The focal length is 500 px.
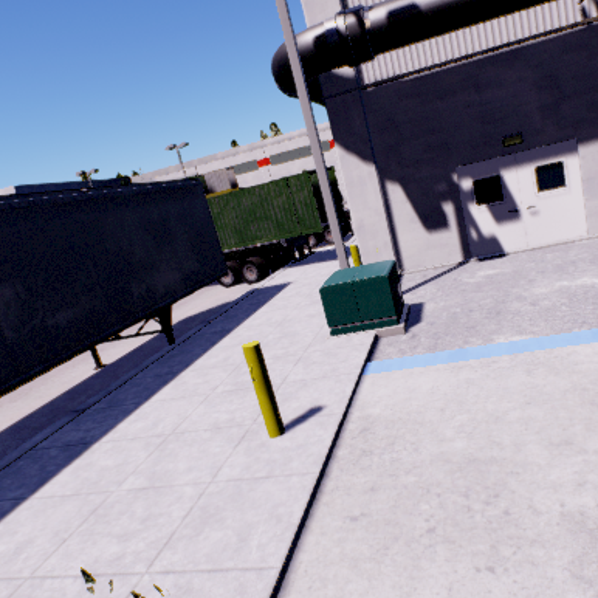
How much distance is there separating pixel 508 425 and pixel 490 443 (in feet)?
1.27

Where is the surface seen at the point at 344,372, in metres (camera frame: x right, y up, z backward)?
(0.73, -1.12, -7.49)

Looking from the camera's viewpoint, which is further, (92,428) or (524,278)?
(524,278)

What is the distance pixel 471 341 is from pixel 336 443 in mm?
3219

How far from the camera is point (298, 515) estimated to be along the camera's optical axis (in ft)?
14.7

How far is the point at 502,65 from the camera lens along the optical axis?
11.9 meters

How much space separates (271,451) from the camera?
5744mm

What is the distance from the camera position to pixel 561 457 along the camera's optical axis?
4.32 m

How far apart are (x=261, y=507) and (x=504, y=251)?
35.3 feet

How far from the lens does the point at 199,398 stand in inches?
318

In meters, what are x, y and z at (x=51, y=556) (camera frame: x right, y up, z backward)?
(-2.34, -2.48, -4.95)

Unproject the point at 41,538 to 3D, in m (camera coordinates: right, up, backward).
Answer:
(-2.63, -2.48, -5.34)

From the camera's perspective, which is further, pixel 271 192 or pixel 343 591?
pixel 271 192

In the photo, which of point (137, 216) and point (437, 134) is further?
point (437, 134)

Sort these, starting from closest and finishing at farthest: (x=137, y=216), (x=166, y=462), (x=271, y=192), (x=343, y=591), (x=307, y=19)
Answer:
(x=343, y=591) < (x=166, y=462) < (x=137, y=216) < (x=307, y=19) < (x=271, y=192)

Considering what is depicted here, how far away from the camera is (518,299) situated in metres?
9.06

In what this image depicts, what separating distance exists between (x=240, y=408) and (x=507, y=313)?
4.87m

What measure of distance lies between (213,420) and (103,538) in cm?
229

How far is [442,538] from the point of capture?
381cm

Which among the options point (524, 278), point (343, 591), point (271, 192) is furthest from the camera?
point (271, 192)

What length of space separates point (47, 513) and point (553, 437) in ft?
18.2

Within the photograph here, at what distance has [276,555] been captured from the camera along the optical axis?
4042 mm

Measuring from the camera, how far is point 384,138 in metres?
13.2
